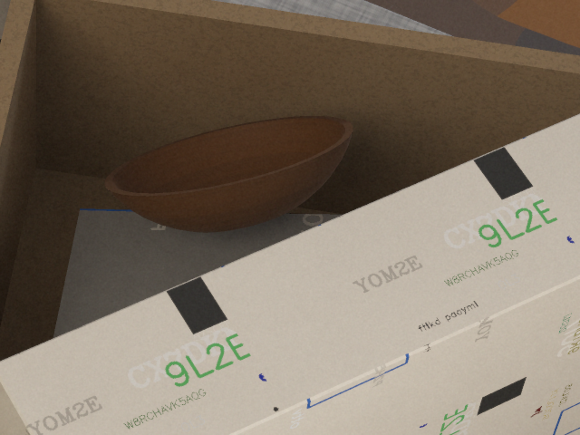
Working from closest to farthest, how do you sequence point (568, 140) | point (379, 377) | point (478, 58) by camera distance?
point (379, 377) < point (568, 140) < point (478, 58)

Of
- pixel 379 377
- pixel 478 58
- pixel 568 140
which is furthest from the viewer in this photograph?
pixel 478 58

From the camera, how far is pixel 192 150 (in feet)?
3.18

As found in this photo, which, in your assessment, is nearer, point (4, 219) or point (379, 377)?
point (379, 377)

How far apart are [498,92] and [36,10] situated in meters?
0.18

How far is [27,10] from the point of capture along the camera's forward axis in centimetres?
93.9

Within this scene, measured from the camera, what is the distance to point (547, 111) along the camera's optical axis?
96.7 cm

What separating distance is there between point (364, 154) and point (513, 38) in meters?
1.06

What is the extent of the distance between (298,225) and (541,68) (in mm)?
111

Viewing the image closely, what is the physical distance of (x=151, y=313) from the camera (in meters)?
0.76

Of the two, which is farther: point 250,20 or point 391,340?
point 250,20

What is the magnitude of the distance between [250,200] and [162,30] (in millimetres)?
98

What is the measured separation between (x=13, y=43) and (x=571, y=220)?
24.9 cm

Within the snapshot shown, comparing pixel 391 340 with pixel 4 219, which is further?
pixel 4 219

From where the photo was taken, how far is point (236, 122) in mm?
997

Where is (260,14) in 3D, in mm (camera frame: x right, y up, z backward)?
(-11, 79, -948)

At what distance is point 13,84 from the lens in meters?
0.92

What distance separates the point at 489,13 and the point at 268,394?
134.4 cm

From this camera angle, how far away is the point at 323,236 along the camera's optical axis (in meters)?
0.78

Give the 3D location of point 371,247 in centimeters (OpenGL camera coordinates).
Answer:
(2.6, -1.0, -77.8)

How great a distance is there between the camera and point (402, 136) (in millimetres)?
991

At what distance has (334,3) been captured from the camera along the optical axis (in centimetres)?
111.0

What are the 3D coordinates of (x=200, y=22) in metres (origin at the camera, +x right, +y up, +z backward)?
(-0.034, 0.075, -0.947)
